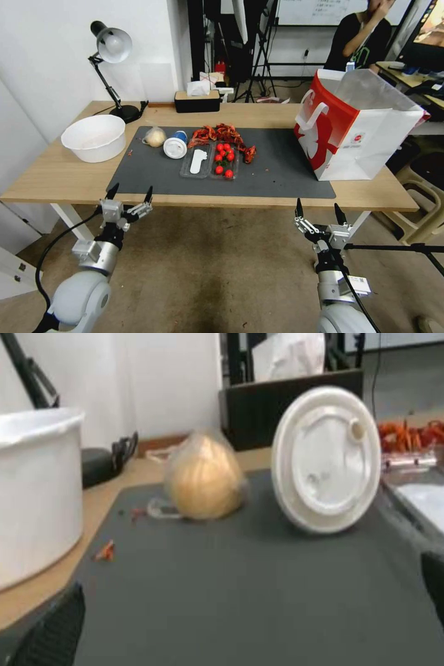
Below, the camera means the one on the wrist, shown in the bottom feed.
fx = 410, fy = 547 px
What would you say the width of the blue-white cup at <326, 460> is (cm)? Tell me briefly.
Looks like 8.7 centimetres.

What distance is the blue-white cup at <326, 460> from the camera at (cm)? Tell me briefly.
About 32.1 centimetres.

